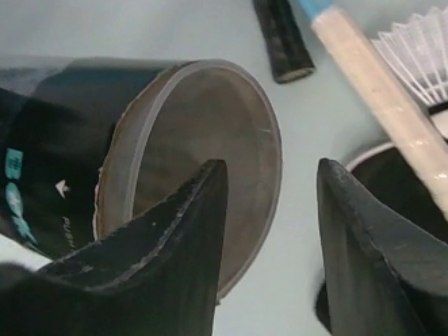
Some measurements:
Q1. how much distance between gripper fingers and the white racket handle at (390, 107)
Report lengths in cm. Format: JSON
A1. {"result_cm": 19.6}

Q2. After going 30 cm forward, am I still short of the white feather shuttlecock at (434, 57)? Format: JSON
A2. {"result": false}

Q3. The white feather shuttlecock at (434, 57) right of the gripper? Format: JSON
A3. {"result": true}

